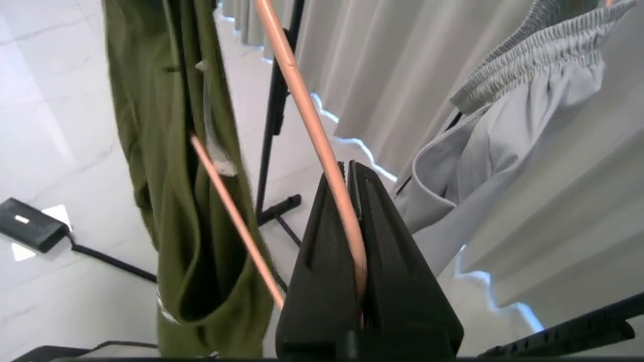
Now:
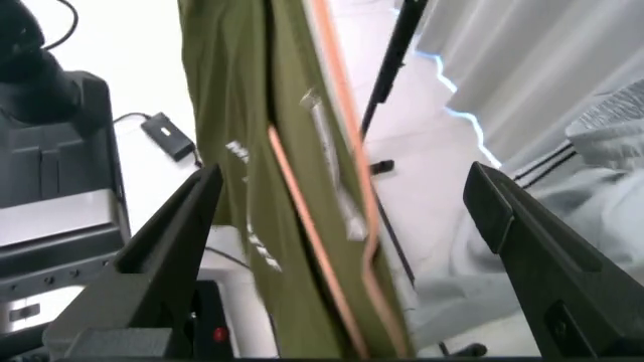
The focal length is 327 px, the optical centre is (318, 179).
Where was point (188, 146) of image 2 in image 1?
[59, 230]
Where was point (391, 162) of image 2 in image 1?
[298, 196]
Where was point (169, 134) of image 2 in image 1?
[27, 221]
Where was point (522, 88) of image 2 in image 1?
[393, 107]
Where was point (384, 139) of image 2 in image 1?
[286, 176]
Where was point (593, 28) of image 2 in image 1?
[431, 49]
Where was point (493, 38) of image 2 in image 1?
[358, 69]
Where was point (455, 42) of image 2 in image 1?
[327, 79]
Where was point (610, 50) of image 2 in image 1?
[448, 64]
